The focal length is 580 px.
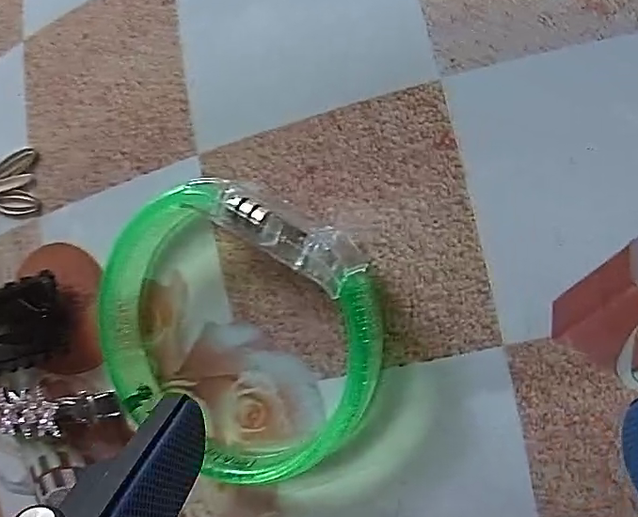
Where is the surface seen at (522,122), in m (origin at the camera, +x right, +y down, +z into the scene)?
(0.046, -0.031, 0.125)

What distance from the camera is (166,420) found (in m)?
0.105

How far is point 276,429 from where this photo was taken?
15.0cm

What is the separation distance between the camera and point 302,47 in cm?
14.2

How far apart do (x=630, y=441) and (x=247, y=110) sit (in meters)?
0.121

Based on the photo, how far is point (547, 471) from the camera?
0.414 feet

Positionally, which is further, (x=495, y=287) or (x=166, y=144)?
(x=166, y=144)

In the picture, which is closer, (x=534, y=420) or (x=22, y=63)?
(x=534, y=420)

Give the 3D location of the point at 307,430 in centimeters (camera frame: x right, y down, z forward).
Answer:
(-0.4, 4.5, 14.7)

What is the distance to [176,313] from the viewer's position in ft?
0.521

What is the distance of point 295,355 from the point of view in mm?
147

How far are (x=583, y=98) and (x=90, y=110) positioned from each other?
0.141 meters

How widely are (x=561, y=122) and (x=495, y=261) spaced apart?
1.42 inches

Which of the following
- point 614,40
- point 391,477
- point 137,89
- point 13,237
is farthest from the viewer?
point 13,237

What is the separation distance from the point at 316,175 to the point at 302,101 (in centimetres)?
1.9

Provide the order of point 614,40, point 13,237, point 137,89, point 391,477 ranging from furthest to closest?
point 13,237 > point 137,89 > point 391,477 > point 614,40

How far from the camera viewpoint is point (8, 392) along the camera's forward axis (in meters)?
0.180

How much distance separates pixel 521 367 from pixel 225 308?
77mm

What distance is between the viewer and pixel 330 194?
14.1cm

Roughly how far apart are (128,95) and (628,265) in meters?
0.143

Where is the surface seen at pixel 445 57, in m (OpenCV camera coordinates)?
(0.029, -0.048, 0.130)

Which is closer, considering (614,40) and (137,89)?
(614,40)

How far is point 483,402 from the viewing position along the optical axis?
13.1 centimetres
